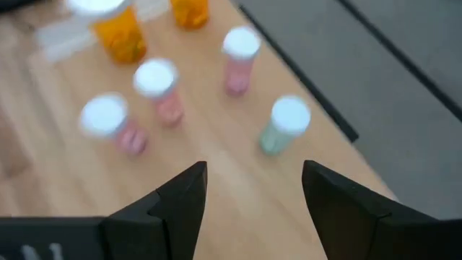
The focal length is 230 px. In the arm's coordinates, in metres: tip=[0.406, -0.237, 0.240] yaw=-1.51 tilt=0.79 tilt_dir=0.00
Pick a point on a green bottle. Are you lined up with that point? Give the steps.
Green bottle: at (284, 124)
Spot straight below the gripper: (240, 200)
Offset right in the picture ≈ 0.025 m
Offset up in the picture ≈ 0.041 m
Picture right, in the arm's axes = (cos(yaw), sin(yaw)) = (cos(-1.51), sin(-1.51)) = (0.061, -0.998)
Picture up, in the arm's axes = (-sin(yaw), cos(yaw)) = (0.998, 0.061)
Move = offset right × picture right + offset up × picture up = 0.025 × (0.061, -0.998) + 0.041 × (0.998, 0.061) = (0.042, -0.022) m
Target = tip + move = (0.406, -0.237) + (0.042, -0.022) = (0.448, -0.259) m
Distance to move = √(0.042² + (-0.022)²) = 0.047 m
Lined up (within 0.02 m)? 0.047 ≥ 0.02, so no
